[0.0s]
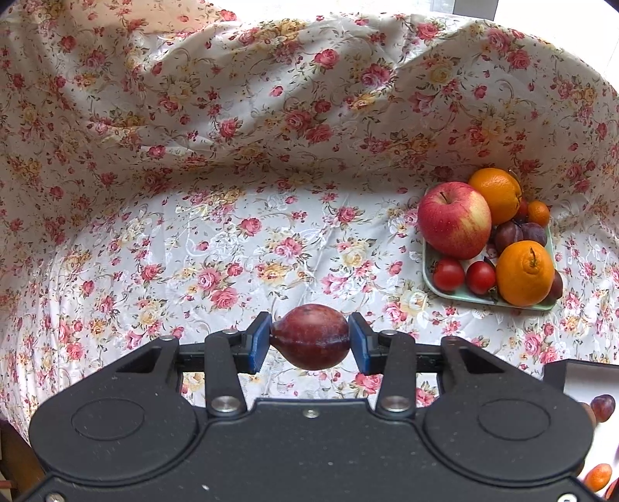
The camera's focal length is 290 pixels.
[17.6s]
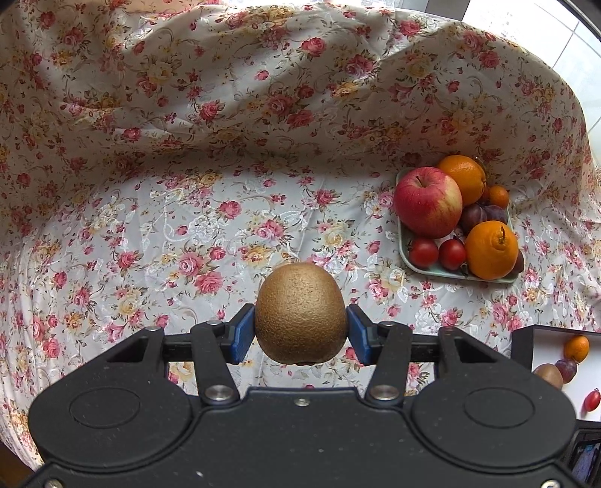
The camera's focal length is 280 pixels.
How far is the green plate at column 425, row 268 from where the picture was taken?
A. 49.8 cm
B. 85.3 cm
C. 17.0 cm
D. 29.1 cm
D.
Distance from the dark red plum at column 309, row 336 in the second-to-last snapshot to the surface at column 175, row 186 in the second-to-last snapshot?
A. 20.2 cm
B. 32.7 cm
B.
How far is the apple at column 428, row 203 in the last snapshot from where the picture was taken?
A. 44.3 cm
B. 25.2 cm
B.
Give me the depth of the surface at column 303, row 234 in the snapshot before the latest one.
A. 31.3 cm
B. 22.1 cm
A.
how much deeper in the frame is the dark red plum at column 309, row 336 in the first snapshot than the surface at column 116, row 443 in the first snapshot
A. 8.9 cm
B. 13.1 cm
A.
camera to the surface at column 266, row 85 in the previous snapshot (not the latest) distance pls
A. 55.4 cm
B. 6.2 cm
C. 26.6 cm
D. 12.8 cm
C.
